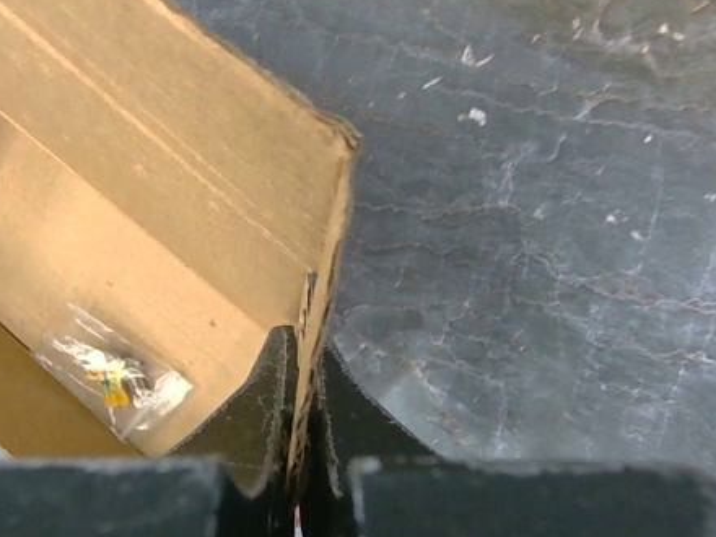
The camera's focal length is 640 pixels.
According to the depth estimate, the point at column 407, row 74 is 26.4 centimeters from the camera.
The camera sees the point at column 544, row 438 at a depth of 24.0 centimeters.
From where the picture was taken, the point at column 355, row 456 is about 7.9 centimeters away.
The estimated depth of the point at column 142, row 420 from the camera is 26.0 centimeters.
